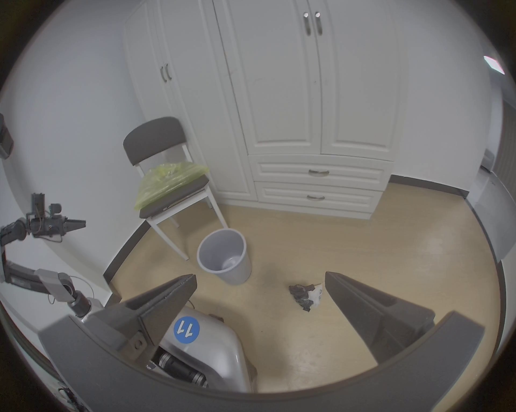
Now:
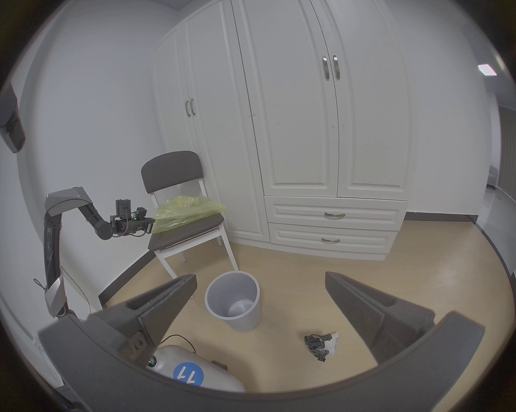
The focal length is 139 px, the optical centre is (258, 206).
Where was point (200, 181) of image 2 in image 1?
[183, 145]
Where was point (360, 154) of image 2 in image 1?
[344, 111]
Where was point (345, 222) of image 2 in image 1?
[330, 179]
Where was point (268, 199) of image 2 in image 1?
[252, 158]
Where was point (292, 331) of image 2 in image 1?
[279, 282]
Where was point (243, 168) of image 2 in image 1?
[225, 128]
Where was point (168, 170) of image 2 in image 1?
[150, 139]
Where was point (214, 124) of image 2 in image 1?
[192, 86]
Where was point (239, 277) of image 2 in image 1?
[227, 234]
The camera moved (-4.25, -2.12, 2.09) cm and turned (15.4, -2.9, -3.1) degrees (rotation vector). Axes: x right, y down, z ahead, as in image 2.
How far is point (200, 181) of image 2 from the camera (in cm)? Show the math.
Same point in image 1: (183, 145)
Lens distortion: too large to triangulate
Depth by eye ≈ 90.4 cm
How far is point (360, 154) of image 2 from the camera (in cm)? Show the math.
Same point in image 1: (344, 111)
Lens distortion: too large to triangulate
Depth by eye ≈ 51.5 cm
